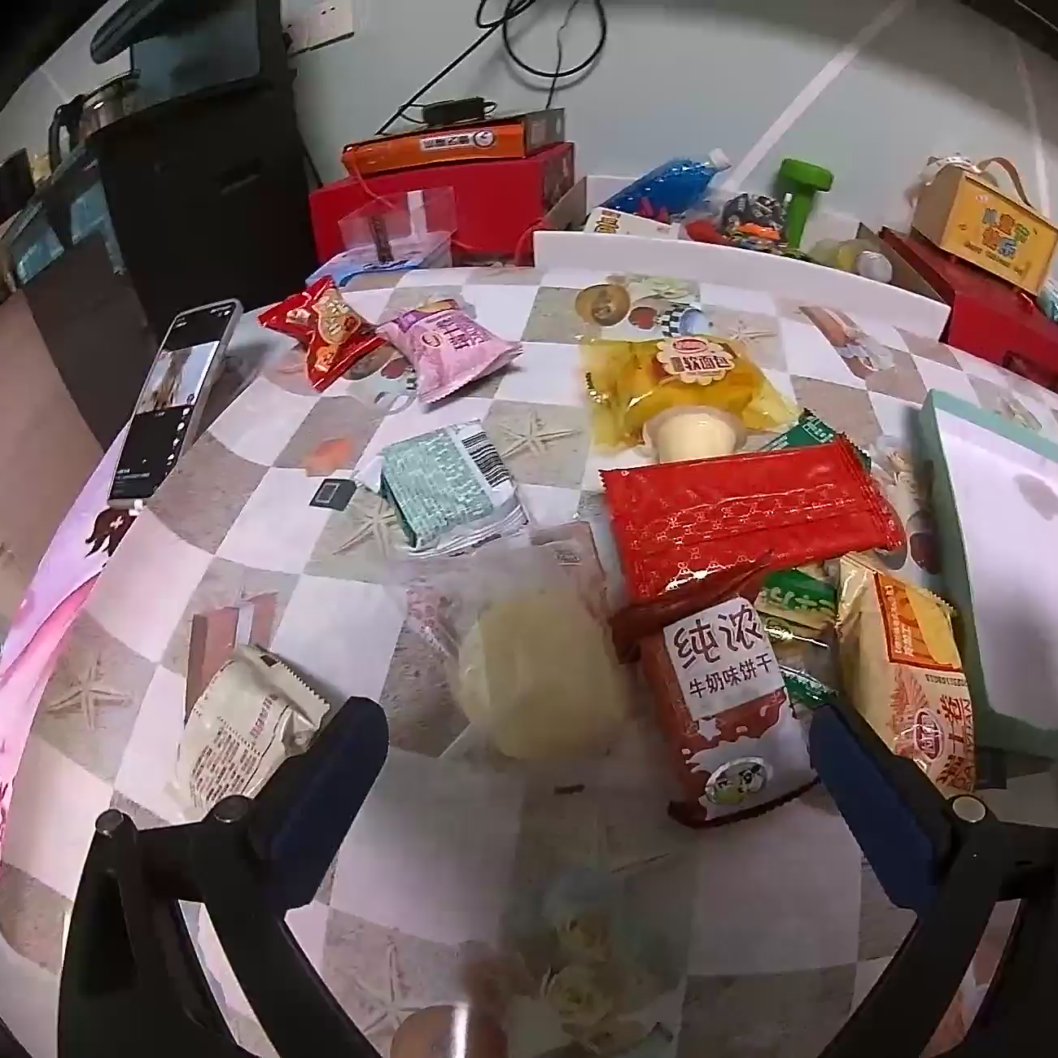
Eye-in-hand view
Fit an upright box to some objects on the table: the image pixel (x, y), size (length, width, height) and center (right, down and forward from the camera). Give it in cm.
teal snack packet: [448, 489], [5.8, 5.6, 2.9], [-3.7, -1.2, 21.9] cm

